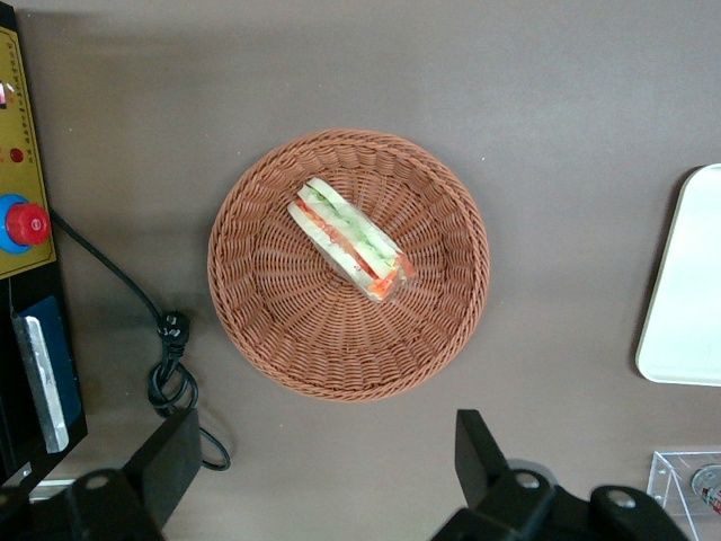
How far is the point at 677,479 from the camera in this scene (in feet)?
1.934

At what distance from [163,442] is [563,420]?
565 mm

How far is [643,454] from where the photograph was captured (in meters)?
0.582

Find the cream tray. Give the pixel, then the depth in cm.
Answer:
(686,281), 51.4 cm

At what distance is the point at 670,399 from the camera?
56.1 cm

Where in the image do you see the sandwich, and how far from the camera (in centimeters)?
[349, 238], 40.2 centimeters

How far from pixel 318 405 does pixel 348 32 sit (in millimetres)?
431

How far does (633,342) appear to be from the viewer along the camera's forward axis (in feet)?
1.768

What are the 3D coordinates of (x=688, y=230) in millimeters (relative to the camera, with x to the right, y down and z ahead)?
(373, -53, 498)

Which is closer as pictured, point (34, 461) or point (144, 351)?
point (34, 461)

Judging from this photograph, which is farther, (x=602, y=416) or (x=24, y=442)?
(x=602, y=416)

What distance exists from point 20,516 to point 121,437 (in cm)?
55.2

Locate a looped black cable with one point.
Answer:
(169, 349)

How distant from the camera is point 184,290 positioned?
51.4cm

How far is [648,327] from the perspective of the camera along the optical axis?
0.528 metres

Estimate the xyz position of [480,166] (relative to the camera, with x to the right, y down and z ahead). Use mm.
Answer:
(129, -121, 480)

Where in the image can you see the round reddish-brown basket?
(242,304)

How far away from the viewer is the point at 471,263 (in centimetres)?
45.7

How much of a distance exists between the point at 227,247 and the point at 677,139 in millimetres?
502

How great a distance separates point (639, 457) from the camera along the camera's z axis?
58.3cm

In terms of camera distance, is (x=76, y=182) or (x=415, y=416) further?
(x=415, y=416)

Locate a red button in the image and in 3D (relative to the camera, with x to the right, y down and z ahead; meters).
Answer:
(23, 219), at (-0.317, -0.053, 0.405)
